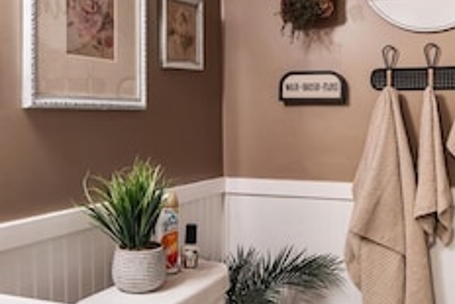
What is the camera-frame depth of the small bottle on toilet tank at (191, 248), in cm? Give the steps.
Opposite edges: (190, 222), (190, 269)
Actual size parallel to the image plane ≈ 12.7 cm
Size in the image = 269 − 222 = 47 px
Focal length ≈ 550 px
Distance from the camera = focal length × actual size / size in the image = 550 × 12.7 / 47 = 148.6 cm
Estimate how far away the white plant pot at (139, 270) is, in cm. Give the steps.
Opposite edges: (111, 270), (166, 270)
Actual size parallel to the image plane ≈ 12.9 cm
Size in the image = 166 − 111 = 55 px
Distance from the camera = focal length × actual size / size in the image = 550 × 12.9 / 55 = 129.0 cm
